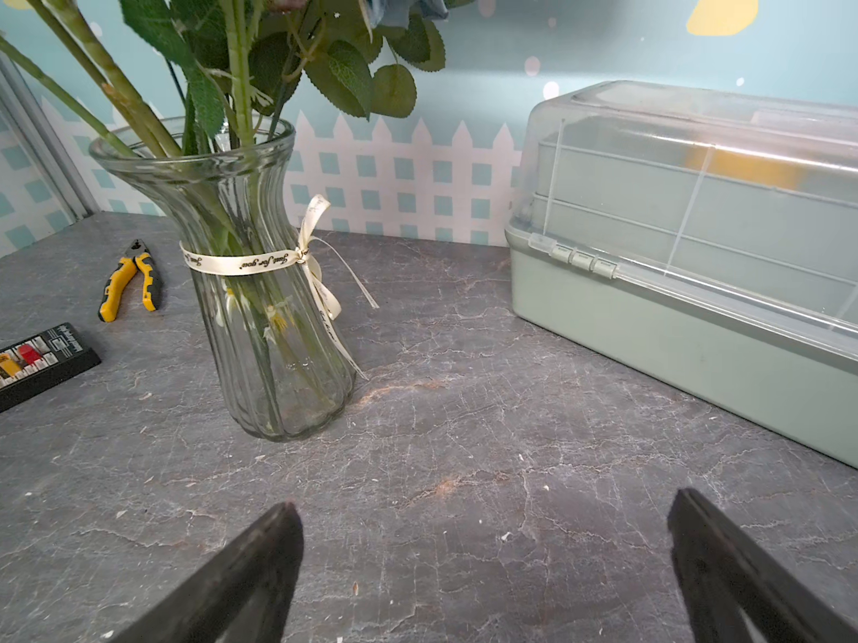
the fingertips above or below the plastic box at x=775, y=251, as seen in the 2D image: Below.
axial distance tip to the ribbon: 164 mm.
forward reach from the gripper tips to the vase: 177 mm.
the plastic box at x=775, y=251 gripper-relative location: Right by 210 mm; up by 11 mm; forward by 197 mm.
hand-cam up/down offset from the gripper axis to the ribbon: Up by 11 mm.
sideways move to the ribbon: Left by 151 mm.
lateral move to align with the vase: Left by 152 mm.
